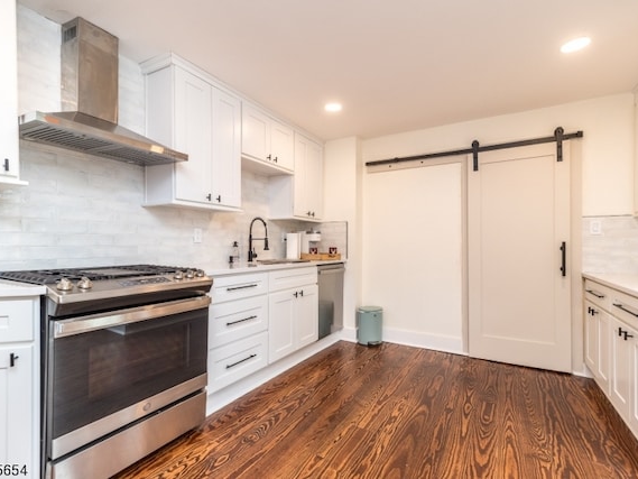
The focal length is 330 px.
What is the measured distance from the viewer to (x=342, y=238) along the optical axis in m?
3.82

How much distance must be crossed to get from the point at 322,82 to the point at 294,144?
0.95 meters

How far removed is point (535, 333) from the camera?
2973 mm

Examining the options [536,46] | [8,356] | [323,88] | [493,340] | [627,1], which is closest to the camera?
[8,356]

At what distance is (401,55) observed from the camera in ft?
7.14

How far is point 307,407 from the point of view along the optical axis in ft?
7.40

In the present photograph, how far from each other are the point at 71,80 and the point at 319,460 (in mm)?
2490

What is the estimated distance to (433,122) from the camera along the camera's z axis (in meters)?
3.38

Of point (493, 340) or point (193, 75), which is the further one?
point (493, 340)

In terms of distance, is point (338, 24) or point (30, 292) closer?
point (30, 292)

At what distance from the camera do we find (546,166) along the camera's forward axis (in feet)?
9.65

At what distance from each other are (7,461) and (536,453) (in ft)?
8.00

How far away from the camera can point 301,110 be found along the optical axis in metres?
3.09

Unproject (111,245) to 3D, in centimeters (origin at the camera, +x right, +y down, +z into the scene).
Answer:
(-132, 4, 216)

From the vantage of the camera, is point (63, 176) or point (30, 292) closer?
point (30, 292)

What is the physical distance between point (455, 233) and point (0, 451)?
11.4ft

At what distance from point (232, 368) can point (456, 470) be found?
147 cm

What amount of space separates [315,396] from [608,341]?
6.61 feet

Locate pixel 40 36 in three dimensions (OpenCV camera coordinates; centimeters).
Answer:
(-153, -112, 187)

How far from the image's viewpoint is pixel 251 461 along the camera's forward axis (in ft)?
5.61

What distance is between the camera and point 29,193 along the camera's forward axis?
1.82 m

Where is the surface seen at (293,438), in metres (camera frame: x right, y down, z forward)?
(-0.15, 1.13, 1.91)

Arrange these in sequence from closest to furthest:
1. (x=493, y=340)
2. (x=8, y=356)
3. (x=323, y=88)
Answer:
(x=8, y=356) → (x=323, y=88) → (x=493, y=340)
